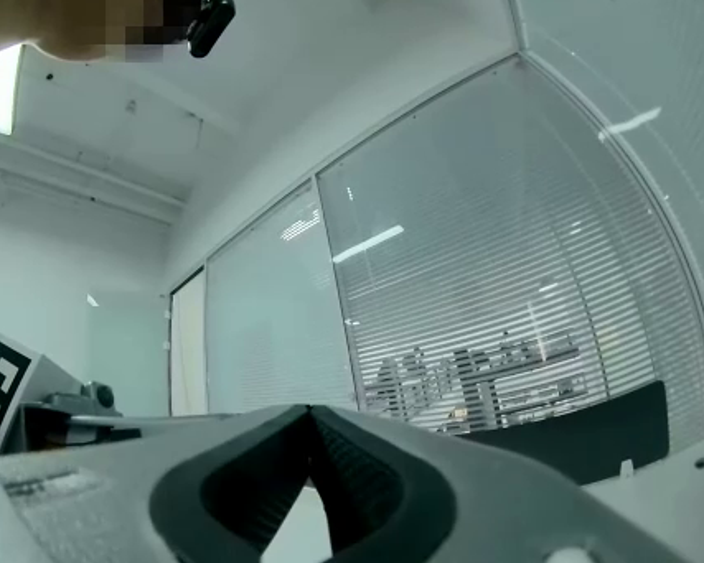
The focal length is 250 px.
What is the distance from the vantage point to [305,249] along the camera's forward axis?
4.392ft

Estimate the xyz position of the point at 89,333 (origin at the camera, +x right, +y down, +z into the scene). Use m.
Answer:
(-2.541, 0.532, 1.603)

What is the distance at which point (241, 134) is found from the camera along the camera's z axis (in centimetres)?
213.9

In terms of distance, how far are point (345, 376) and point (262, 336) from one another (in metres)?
0.605

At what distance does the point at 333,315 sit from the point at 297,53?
2.311 metres

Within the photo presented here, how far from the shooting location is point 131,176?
208.5 centimetres

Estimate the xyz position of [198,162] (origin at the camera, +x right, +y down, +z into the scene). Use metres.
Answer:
(-1.723, -1.402, 2.344)

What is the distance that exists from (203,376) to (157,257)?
1810 millimetres

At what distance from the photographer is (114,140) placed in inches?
65.55

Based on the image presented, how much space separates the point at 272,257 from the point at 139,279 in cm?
204.7

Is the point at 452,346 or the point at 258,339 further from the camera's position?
the point at 258,339

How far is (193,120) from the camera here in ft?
6.342

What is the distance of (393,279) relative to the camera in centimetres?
103.6

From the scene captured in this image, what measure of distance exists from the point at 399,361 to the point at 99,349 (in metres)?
2.743

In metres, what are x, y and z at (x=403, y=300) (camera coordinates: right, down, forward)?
(0.205, 0.075, 0.995)

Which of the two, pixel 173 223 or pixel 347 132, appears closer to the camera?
pixel 347 132

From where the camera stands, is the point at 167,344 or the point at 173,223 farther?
the point at 173,223

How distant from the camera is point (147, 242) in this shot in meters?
2.415

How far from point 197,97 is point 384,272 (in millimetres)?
2393

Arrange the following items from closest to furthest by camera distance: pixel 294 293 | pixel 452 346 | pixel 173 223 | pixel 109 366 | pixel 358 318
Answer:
pixel 452 346
pixel 358 318
pixel 294 293
pixel 109 366
pixel 173 223

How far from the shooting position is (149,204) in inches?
94.53

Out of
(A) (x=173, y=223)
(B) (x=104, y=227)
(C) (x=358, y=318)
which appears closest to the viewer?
(C) (x=358, y=318)

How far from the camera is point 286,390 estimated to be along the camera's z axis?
119.6 centimetres
